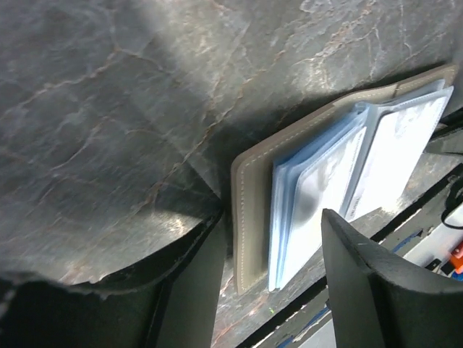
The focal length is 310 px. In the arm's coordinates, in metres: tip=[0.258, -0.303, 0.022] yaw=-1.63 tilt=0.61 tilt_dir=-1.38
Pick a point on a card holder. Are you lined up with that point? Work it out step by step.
Card holder: pixel (252, 164)
Spot straight below the gripper: (273, 214)
Offset right in the picture ≈ -0.006 m
Offset up in the picture ≈ 0.029 m
Picture right, in the arm's axes = (cos(yaw), sin(yaw)) = (cos(-1.63), sin(-1.63)) = (-0.059, -0.998)
Picture up, in the arm's axes = (-sin(yaw), cos(yaw)) = (0.998, -0.059)
Move = offset right × picture right + offset up × picture up = -0.006 × (-0.059, -0.998) + 0.029 × (0.998, -0.059) = (0.029, 0.004) m
Goal = tip + move = (0.258, -0.303) + (0.029, 0.004) = (0.287, -0.299) m
Distance to move = √(0.029² + 0.004²) = 0.029 m
Lined up (within 0.02 m)? 0.029 ≥ 0.02, so no
